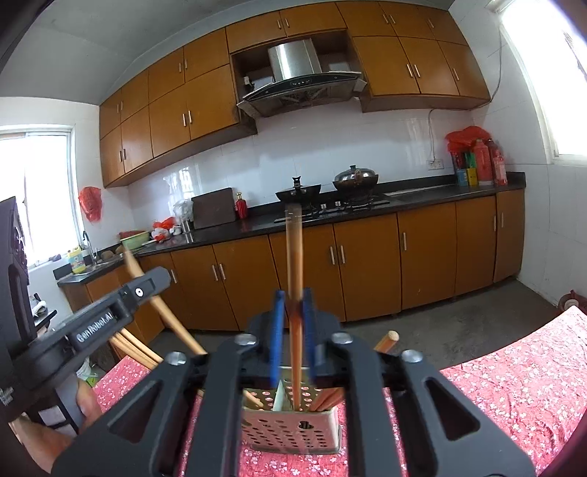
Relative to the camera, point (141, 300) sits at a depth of 131 mm.
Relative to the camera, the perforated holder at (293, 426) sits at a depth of 179 mm.
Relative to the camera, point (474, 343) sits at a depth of 862 mm.
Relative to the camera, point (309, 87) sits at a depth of 1228 mm.
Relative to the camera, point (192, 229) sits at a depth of 1958 mm.
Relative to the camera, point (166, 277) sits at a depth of 164 mm.
